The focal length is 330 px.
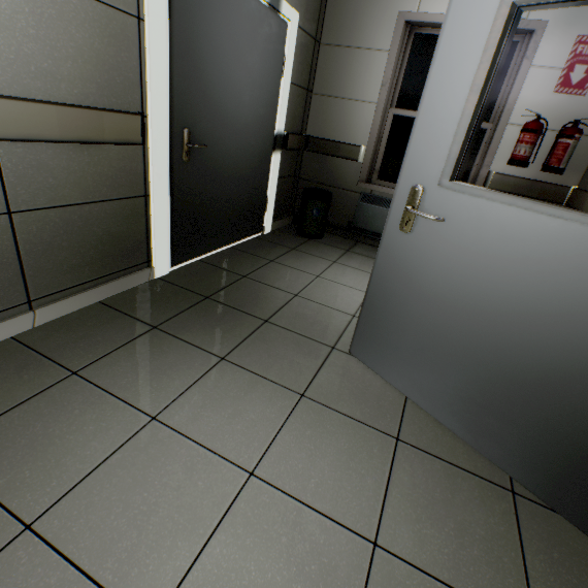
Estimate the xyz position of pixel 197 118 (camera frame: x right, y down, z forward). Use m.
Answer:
(-0.71, -1.31, 2.44)

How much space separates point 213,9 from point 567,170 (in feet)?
11.5

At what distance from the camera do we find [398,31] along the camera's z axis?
11.1ft

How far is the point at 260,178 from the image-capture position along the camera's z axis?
11.6ft

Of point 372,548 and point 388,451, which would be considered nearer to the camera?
point 372,548

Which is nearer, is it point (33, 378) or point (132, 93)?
point (33, 378)

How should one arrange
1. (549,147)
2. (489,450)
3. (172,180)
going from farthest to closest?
1. (549,147)
2. (172,180)
3. (489,450)

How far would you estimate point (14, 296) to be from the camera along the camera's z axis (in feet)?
5.72

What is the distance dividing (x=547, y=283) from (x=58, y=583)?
1.83 meters

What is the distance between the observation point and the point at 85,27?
1.61 metres

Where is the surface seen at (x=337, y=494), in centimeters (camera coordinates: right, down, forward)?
(17, 78, 129)

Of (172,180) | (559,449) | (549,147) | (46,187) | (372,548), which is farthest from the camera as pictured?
(549,147)

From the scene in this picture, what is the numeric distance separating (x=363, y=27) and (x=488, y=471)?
4.21 metres

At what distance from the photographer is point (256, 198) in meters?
3.58

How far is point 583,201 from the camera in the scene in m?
2.85

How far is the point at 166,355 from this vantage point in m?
1.84

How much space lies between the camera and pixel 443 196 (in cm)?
144

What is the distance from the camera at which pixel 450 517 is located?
1.28 metres

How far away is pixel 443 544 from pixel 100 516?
3.88ft

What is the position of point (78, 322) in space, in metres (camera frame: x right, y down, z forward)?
(-1.26, 0.16, 1.97)

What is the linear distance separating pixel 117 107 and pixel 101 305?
3.91 feet

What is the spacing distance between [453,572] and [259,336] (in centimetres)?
142

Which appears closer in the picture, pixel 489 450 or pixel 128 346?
pixel 489 450
